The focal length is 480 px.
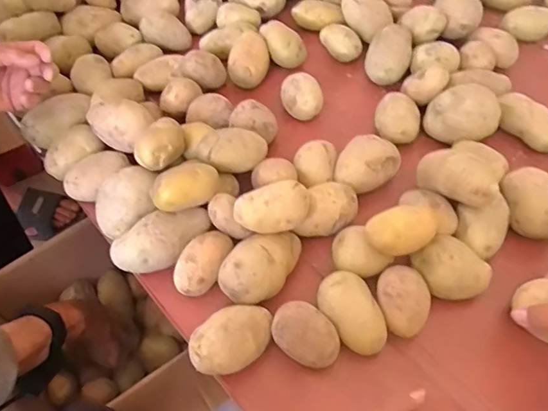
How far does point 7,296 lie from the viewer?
71.7 centimetres

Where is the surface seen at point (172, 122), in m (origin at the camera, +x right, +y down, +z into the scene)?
(-0.109, -0.089, 0.513)

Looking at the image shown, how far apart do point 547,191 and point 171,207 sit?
373 mm

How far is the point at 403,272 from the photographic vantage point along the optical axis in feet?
1.481

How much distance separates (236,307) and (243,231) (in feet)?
0.279

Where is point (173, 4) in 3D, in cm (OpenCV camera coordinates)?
(-15.4, -30.7, 73.0)

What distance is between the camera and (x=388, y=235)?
1.463ft

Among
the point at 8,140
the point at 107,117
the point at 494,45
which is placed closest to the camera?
the point at 107,117

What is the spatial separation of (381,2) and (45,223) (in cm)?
80.8

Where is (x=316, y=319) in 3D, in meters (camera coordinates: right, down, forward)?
(0.037, 0.101, 0.429)

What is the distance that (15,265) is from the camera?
702mm

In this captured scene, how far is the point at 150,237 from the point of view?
1.565 feet

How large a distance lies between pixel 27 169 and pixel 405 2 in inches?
36.11

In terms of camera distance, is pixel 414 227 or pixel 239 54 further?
pixel 239 54

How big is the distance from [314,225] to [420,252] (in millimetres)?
106

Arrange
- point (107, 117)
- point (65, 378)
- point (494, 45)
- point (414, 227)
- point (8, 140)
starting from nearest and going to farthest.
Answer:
point (414, 227)
point (107, 117)
point (494, 45)
point (65, 378)
point (8, 140)

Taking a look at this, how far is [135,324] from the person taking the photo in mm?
817

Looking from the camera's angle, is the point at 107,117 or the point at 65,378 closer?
the point at 107,117

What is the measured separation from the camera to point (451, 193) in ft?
1.535

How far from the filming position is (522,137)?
0.580 metres

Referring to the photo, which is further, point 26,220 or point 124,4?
point 26,220

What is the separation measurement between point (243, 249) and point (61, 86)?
1.108 ft

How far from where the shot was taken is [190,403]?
614 mm
